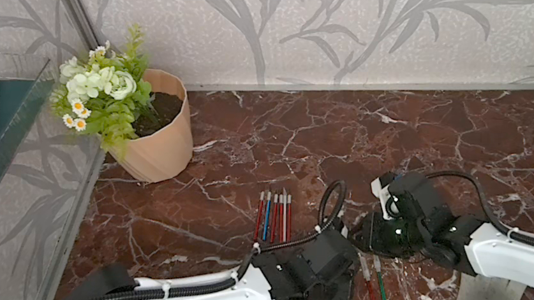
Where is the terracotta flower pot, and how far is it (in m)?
(163, 146), 0.915 m
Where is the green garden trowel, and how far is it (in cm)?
(1, 111), 75.4 cm
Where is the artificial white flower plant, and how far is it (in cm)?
(103, 87), 80.3 cm
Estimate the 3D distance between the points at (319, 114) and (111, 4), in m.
0.548
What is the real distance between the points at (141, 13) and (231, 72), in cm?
26.2
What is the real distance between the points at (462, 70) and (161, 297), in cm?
98.7
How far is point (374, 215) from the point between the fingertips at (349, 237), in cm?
11.1
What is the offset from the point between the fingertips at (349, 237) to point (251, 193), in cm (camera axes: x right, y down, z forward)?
-20.6, -6.1, 15.2
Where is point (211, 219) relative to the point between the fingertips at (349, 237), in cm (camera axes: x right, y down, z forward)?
-28.4, -1.1, 11.5
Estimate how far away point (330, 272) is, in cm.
67.0
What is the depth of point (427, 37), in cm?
116.4
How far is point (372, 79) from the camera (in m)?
1.261
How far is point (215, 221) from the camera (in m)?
0.991
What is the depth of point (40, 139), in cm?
95.7
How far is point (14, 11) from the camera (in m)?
0.883
